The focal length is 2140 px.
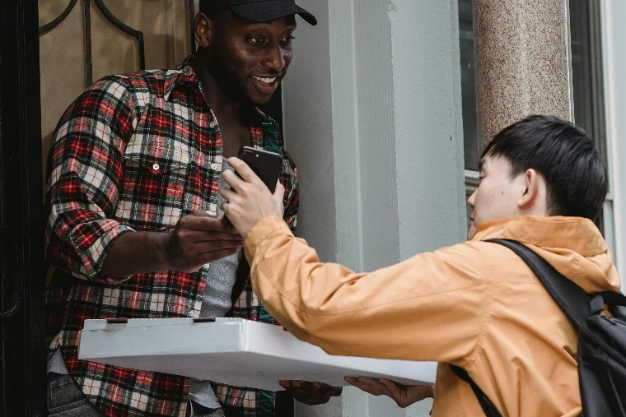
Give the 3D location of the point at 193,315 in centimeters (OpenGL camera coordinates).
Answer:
(-36, -32, -648)

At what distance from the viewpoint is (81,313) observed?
20.9ft

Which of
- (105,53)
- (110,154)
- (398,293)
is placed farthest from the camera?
(105,53)

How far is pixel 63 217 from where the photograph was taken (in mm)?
6048

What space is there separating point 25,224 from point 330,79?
168 centimetres

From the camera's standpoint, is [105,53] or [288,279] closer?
[288,279]

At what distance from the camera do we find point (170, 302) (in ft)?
21.1

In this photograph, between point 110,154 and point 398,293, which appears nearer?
point 398,293

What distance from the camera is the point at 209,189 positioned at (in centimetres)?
674

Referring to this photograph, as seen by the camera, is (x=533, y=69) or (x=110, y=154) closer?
(x=110, y=154)

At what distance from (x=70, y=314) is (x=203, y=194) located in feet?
1.97

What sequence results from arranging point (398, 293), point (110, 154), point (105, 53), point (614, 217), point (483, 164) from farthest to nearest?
1. point (614, 217)
2. point (105, 53)
3. point (110, 154)
4. point (483, 164)
5. point (398, 293)

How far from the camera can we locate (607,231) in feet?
34.4

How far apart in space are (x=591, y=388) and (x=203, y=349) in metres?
0.81

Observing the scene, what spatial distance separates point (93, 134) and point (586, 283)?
2.09 meters

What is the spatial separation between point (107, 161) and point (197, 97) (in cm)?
73

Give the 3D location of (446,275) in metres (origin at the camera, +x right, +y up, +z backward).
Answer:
(0.28, -0.14, -4.45)

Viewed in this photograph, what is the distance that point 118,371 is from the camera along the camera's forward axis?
20.5 feet

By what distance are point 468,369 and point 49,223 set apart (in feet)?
6.50

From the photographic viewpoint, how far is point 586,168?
5019mm

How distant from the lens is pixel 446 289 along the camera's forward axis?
442cm

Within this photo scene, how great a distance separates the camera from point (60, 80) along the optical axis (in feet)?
25.0

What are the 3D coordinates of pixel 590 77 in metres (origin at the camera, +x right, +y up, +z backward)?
(1.38, 0.65, -10.65)
